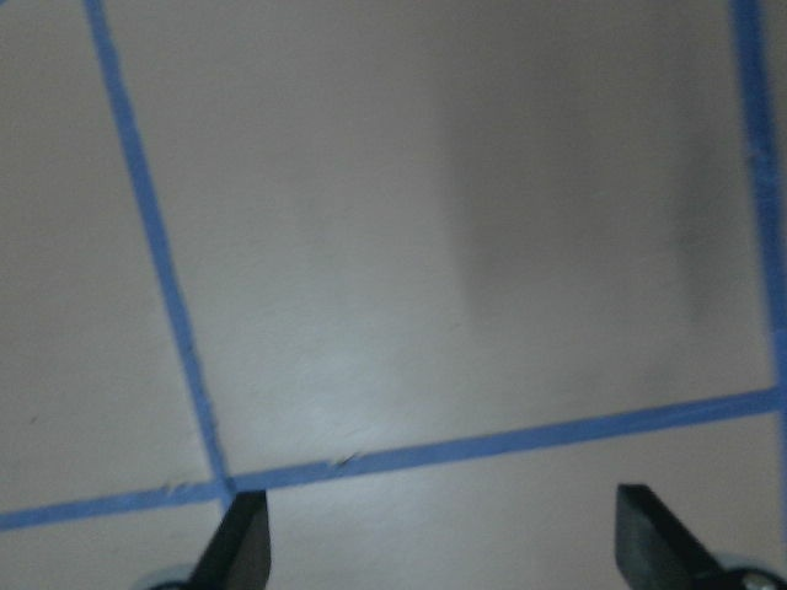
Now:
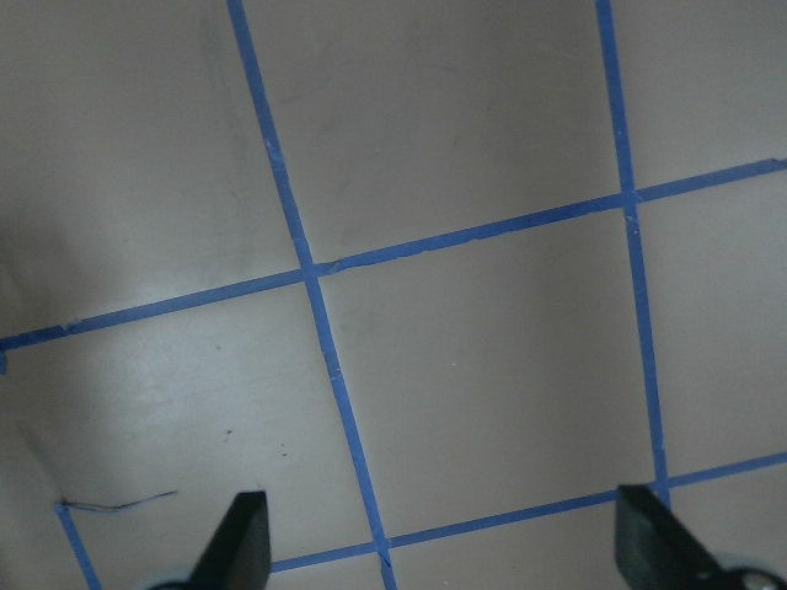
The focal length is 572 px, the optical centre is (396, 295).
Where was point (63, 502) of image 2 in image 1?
out of view
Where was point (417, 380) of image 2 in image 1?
out of view
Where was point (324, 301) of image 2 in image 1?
out of view
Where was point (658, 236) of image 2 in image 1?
out of view
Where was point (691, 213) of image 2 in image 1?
out of view
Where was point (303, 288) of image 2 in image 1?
[774, 419]
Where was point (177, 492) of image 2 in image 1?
out of view
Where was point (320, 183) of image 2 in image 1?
out of view
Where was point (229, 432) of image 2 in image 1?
out of view
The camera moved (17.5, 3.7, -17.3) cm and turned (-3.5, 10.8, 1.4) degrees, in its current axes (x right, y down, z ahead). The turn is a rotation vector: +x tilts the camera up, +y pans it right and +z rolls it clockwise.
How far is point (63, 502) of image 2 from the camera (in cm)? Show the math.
In image 1: out of view, so can't triangulate
Depth by eye ≈ 46.6 cm
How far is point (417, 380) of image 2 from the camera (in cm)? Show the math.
In image 1: out of view, so can't triangulate
Depth by eye ≈ 44.7 cm
